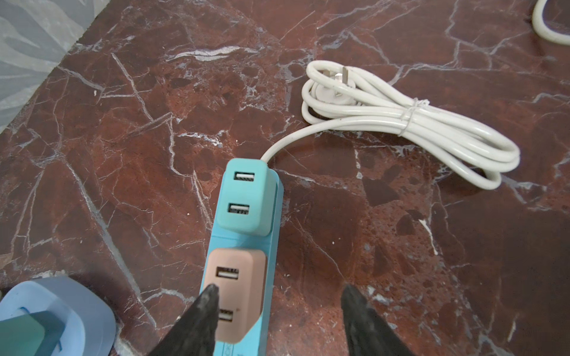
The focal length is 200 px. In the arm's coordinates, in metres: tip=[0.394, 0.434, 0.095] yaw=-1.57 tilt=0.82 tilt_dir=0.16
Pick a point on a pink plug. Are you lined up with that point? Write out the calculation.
Pink plug: pixel (243, 256)
Spot straight below the gripper: (291, 277)
Gap right in the picture ≈ -0.018 m
Gap up in the picture ≈ 0.015 m
Picture right, in the arm's axes = (cos(yaw), sin(yaw)) = (cos(-1.57), sin(-1.57)) = (0.001, -1.000)
Picture up, in the arm's axes = (-sin(yaw), cos(yaw)) = (1.000, 0.001)
Move = gap right × picture right + gap up × picture up = -0.018 × (0.001, -1.000) + 0.015 × (1.000, 0.001) = (0.015, 0.018) m
Target = tip + move = (0.394, 0.434) + (0.015, 0.018) = (0.409, 0.452) m
Distance to move = √(0.015² + 0.018²) = 0.023 m
Lined up (within 0.02 m)? 0.023 ≥ 0.02, so no
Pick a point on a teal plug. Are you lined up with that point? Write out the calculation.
Teal plug: pixel (243, 197)
Spot straight below the gripper: (291, 277)
Gap right in the picture ≈ -0.019 m
Gap up in the picture ≈ 0.045 m
Picture right, in the arm's axes = (cos(yaw), sin(yaw)) = (cos(-1.57), sin(-1.57)) = (0.001, -1.000)
Picture up, in the arm's axes = (-sin(yaw), cos(yaw)) = (1.000, 0.001)
Move = gap right × picture right + gap up × picture up = -0.019 × (0.001, -1.000) + 0.045 × (1.000, 0.001) = (0.045, 0.019) m
Target = tip + move = (0.394, 0.434) + (0.045, 0.019) = (0.439, 0.453) m
Distance to move = √(0.045² + 0.019²) = 0.049 m
Lined up (within 0.02 m)? 0.049 ≥ 0.02, so no
